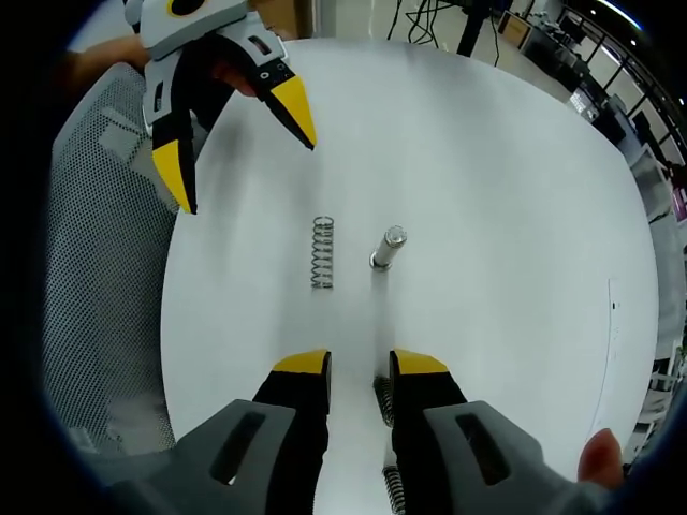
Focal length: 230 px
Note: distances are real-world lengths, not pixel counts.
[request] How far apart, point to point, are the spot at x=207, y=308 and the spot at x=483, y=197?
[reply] 0.265 m
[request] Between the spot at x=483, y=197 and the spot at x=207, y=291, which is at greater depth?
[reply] the spot at x=483, y=197
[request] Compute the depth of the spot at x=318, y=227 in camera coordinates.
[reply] 0.175 m
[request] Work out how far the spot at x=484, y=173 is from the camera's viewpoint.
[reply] 0.197 m
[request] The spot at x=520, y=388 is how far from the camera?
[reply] 0.139 m
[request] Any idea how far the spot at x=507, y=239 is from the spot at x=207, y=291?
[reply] 0.268 m
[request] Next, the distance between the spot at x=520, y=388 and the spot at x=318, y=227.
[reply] 0.234 m
